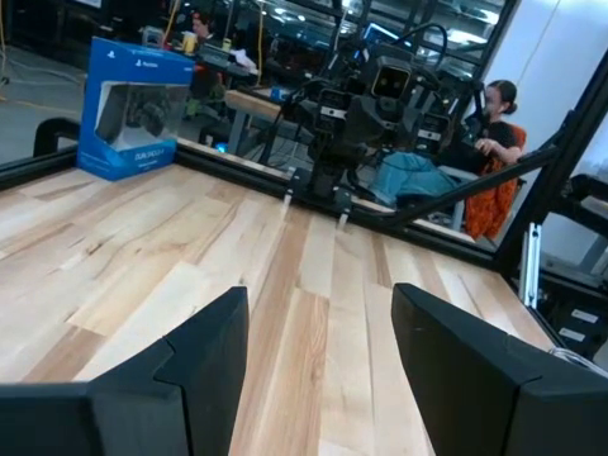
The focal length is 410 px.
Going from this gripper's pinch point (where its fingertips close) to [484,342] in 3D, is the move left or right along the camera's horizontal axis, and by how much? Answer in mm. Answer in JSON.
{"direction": "right", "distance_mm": 27}

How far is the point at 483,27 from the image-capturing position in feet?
13.308

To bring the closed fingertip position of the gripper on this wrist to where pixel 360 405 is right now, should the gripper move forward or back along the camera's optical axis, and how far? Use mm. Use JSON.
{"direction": "forward", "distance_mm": 234}

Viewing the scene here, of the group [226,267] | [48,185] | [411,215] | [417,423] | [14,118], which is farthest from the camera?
[14,118]

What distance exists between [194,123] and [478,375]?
143.55 inches

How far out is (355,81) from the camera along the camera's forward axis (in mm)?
581

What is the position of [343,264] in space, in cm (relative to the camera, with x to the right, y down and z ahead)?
(5.6, 5.2, 59.4)

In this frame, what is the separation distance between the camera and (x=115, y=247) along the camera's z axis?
0.432 meters

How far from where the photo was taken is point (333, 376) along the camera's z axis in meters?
0.365

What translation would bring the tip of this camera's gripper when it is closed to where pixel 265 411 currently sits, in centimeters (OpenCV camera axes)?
(-3.4, 11.7, 19.4)

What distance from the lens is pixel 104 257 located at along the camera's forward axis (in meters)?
0.408

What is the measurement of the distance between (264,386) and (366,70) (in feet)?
1.443

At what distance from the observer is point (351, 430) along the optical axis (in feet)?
1.036

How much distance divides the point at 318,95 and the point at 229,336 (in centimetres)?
53.5

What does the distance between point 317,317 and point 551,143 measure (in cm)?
55.6

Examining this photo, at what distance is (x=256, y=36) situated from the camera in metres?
3.671

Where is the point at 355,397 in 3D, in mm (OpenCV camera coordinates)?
(43, 145, 351)

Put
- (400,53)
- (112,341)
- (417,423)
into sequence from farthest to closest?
(400,53), (417,423), (112,341)

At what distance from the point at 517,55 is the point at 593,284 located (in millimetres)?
3894

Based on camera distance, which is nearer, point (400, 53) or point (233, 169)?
point (400, 53)

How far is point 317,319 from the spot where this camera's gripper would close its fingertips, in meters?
0.339

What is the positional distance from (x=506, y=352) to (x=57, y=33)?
16.136 feet

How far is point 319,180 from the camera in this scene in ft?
2.480

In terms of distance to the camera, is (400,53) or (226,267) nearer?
(226,267)

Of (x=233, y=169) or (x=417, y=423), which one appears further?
(x=233, y=169)

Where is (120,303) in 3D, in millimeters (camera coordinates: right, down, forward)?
(-163, 67, 355)

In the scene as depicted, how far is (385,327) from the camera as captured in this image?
473 millimetres
